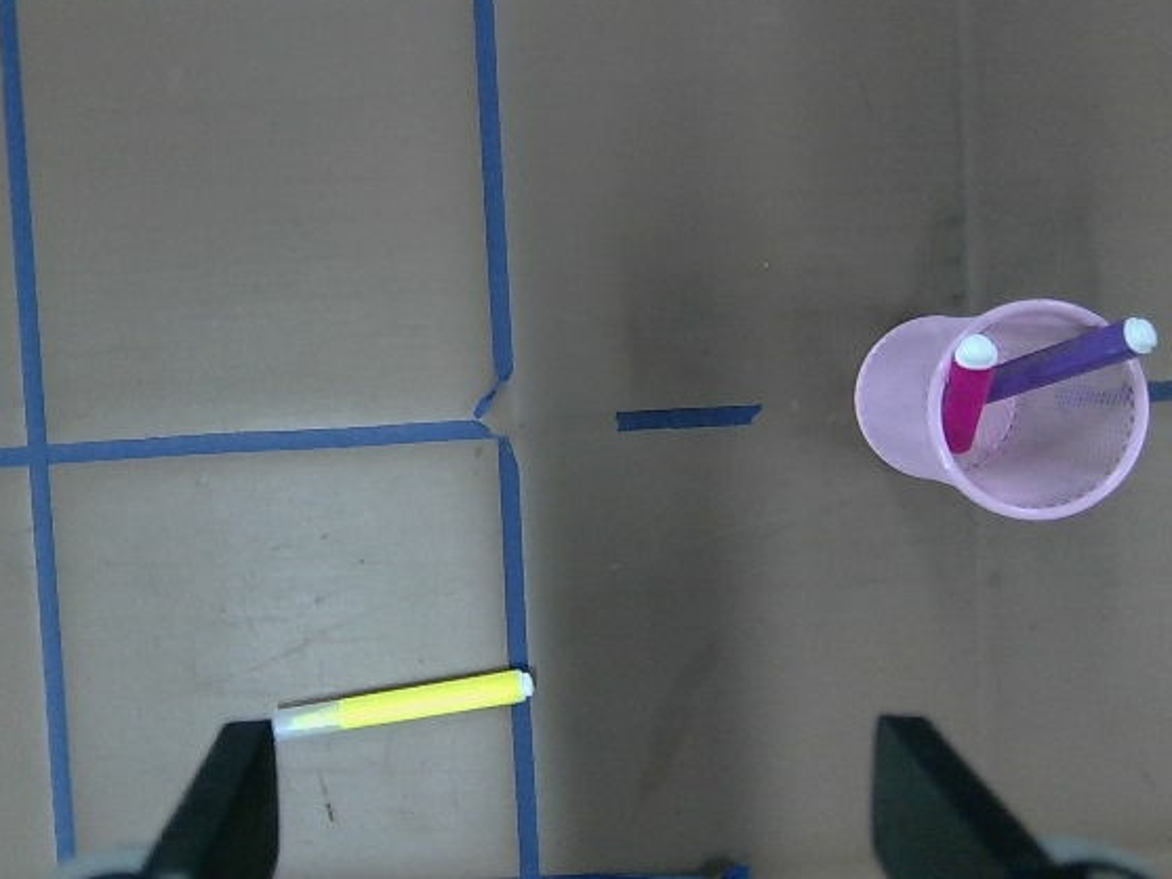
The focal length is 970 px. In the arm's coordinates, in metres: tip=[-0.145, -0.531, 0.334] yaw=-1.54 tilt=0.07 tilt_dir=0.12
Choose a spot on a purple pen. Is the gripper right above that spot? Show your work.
Purple pen: pixel (1122, 341)
Spot straight below the gripper: (534, 469)
Error right in the picture ~ 0.226 m
Error up in the picture ~ 0.062 m
Picture right, in the arm's axes = (cos(yaw), sin(yaw)) = (cos(-1.54), sin(-1.54)) = (0.031, -1.000)
Picture up, in the arm's axes = (-sin(yaw), cos(yaw)) = (1.000, 0.031)
Move = error right * picture right + error up * picture up = 0.226 * (0.031, -1.000) + 0.062 * (1.000, 0.031) = (0.069, -0.224) m
Goal = tip + move = (-0.145, -0.531) + (0.069, -0.224) = (-0.076, -0.755) m
Distance to move = sqrt(0.069**2 + (-0.224)**2) = 0.234 m
Lined up (within 0.02 m)? 0.234 >= 0.02, so no
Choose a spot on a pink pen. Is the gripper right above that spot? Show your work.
Pink pen: pixel (977, 354)
Spot straight below the gripper: (534, 469)
Error right in the picture ~ 0.174 m
Error up in the picture ~ 0.058 m
Picture right, in the arm's axes = (cos(yaw), sin(yaw)) = (cos(-1.54), sin(-1.54)) = (0.031, -1.000)
Picture up, in the arm's axes = (-sin(yaw), cos(yaw)) = (1.000, 0.031)
Move = error right * picture right + error up * picture up = 0.174 * (0.031, -1.000) + 0.058 * (1.000, 0.031) = (0.063, -0.172) m
Goal = tip + move = (-0.145, -0.531) + (0.063, -0.172) = (-0.082, -0.703) m
Distance to move = sqrt(0.063**2 + (-0.172)**2) = 0.183 m
Lined up (within 0.02 m)? 0.183 >= 0.02, so no
